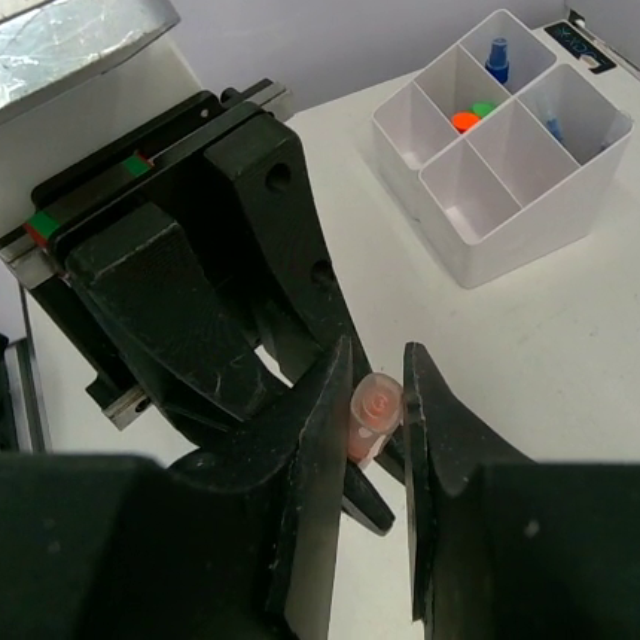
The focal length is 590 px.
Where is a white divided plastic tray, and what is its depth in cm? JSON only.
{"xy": [497, 194], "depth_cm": 48.7}
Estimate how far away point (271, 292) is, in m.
0.16
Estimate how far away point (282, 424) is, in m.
0.09
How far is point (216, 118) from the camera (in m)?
0.14
